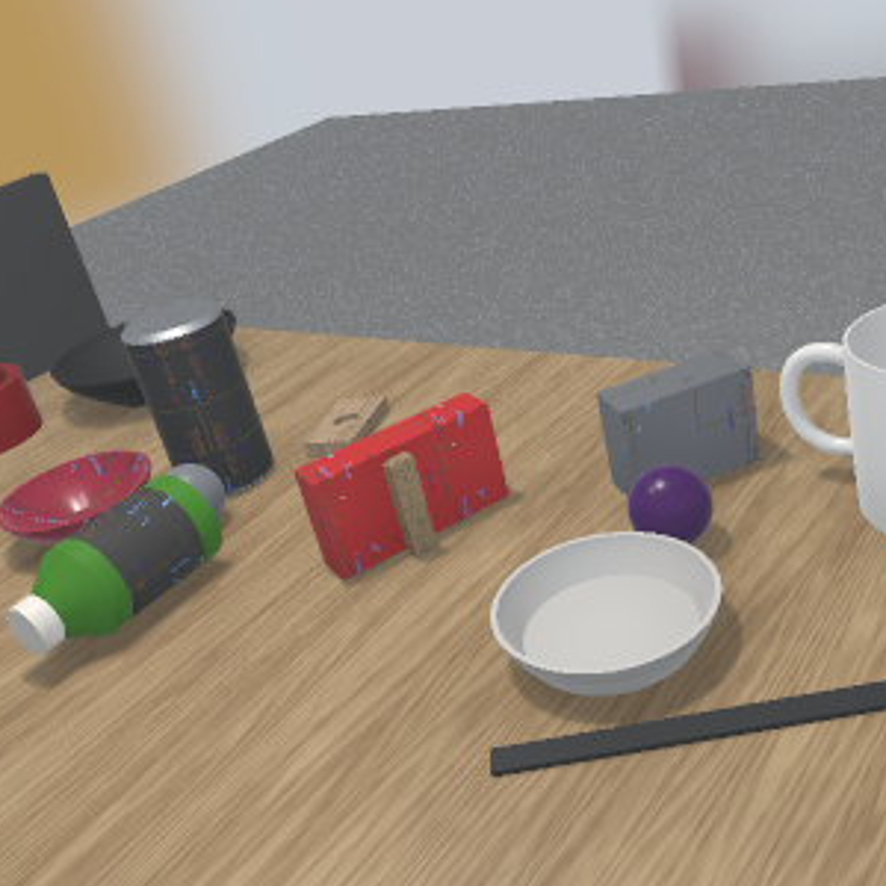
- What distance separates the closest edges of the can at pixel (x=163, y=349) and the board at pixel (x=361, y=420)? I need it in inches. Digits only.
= 0.9
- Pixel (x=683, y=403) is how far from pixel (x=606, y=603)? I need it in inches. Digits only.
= 5.2
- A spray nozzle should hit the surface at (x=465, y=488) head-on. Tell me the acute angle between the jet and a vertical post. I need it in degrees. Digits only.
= 90
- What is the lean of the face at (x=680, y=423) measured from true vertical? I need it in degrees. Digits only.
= 0
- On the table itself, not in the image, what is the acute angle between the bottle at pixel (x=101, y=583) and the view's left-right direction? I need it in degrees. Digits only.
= 54
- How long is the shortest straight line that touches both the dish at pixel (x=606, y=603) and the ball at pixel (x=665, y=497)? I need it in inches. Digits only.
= 0.2
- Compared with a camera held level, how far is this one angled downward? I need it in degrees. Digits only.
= 26
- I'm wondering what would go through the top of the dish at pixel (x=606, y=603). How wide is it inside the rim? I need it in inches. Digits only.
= 4.1
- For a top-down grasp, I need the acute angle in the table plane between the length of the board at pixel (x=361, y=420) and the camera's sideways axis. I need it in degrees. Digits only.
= 72
